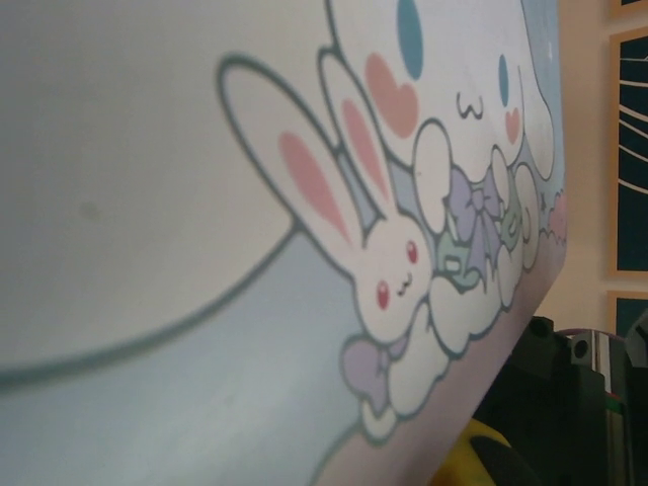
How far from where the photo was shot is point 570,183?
569 mm

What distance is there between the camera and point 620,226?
1.830ft

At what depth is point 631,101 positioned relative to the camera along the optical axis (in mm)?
507

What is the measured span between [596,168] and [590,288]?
0.596 ft

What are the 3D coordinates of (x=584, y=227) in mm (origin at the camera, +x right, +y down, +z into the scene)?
(384, -26, 580)

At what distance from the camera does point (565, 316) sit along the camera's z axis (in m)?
0.64

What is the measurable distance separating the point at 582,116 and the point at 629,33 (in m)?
0.10

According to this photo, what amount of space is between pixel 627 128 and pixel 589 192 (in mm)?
92

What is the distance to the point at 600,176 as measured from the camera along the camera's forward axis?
1.803 ft

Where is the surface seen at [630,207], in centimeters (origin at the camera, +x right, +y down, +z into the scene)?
(42.4, -5.2, 54.5)

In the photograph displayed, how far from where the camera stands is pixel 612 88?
512 millimetres

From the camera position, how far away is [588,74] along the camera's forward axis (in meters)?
0.52

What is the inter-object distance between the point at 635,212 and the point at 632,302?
137 millimetres

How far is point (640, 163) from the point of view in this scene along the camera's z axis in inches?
20.60

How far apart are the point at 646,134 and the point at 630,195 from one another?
0.267 feet

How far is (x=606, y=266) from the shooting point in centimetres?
58.3

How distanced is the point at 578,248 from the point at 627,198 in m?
0.09

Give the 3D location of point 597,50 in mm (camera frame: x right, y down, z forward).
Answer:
(352, -249, 506)
